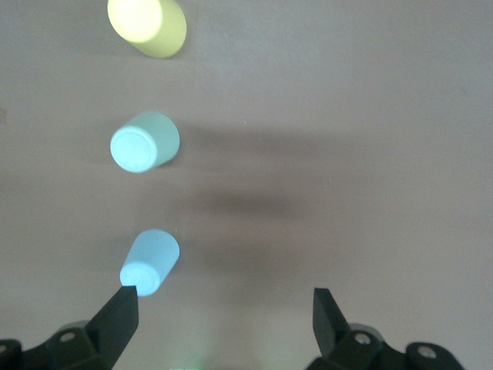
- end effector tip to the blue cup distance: 28.2 centimetres
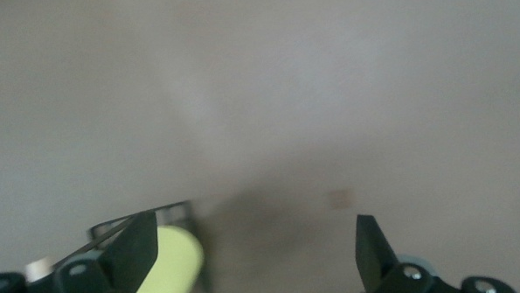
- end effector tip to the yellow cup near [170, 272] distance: 20.6 centimetres
